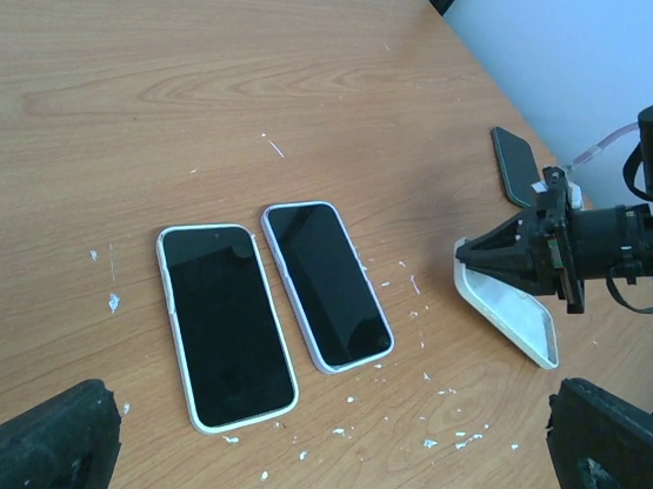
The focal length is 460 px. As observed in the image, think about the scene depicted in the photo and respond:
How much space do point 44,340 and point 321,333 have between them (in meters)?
0.188

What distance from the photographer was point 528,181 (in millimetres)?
632

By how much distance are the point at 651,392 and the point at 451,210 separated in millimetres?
315

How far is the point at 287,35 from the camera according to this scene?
0.562 meters

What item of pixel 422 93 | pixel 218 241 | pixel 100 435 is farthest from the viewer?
pixel 422 93

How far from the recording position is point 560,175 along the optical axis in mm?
423

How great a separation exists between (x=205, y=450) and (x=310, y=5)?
57.0 cm

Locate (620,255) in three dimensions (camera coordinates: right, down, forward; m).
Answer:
(0.219, 0.008, 0.340)

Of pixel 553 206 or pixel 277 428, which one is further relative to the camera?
pixel 553 206

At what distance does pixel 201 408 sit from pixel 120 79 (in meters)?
0.298

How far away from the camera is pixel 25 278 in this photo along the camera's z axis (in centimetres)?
29.2

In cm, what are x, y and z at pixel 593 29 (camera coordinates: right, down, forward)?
(40.3, -32.4, 68.3)

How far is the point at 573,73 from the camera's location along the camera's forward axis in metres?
0.716

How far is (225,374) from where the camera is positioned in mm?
310

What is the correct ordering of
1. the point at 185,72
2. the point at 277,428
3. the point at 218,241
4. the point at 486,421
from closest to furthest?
1. the point at 277,428
2. the point at 218,241
3. the point at 486,421
4. the point at 185,72

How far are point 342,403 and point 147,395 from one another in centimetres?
14.1

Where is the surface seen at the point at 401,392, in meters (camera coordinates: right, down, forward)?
(0.062, 0.121, 0.378)

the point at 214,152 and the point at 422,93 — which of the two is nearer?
the point at 214,152

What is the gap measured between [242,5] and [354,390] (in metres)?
0.465

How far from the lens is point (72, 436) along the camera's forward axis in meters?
0.079

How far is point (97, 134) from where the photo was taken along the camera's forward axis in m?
0.369

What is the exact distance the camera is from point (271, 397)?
31.6 centimetres

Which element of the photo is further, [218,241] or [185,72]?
[185,72]
